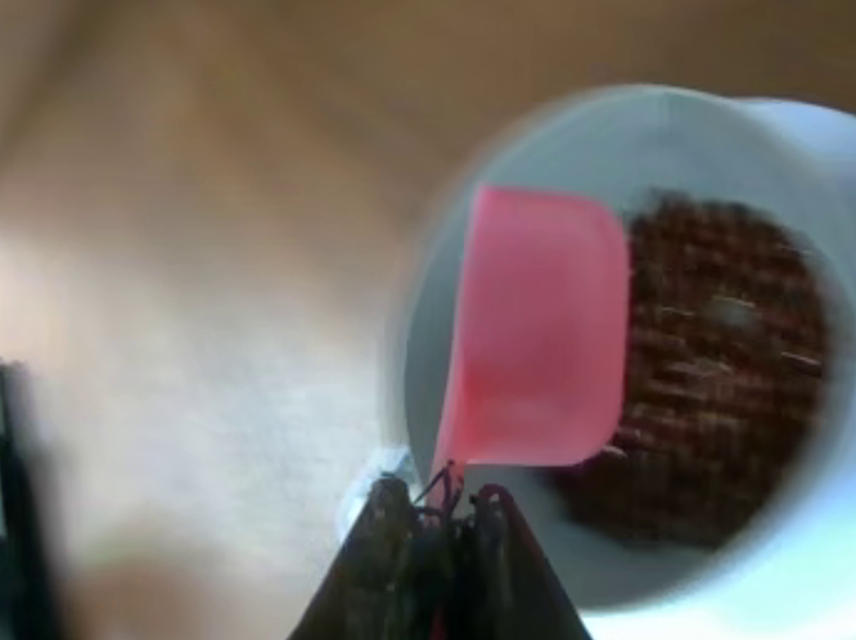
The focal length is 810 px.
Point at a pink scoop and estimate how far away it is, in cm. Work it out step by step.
Pixel: (532, 403)
Opposite edges: (522, 465), (561, 195)
Size in the image = √((561 − 522)² + (465 − 195)²) = 273 px
Real size ≈ 3.7 cm
Depth = focal length × real size / size in the image = 810 × 3.7 / 273 = 11.0 cm
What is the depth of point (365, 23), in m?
0.45
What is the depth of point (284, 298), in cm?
41.4
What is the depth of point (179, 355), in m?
0.47
